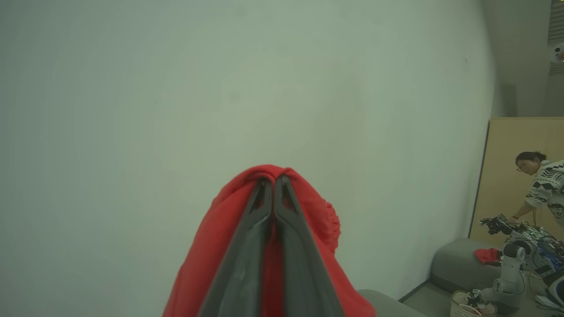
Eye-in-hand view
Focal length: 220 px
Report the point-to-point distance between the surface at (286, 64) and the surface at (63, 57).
Best guess: 389 mm.
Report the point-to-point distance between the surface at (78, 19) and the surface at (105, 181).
Best guess: 235 mm.
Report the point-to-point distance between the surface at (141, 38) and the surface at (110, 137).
Best guess: 161 mm.
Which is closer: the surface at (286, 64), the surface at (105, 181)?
The surface at (105, 181) is closer to the camera.
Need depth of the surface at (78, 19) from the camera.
Roughly 282 mm.
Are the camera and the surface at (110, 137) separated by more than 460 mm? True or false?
false
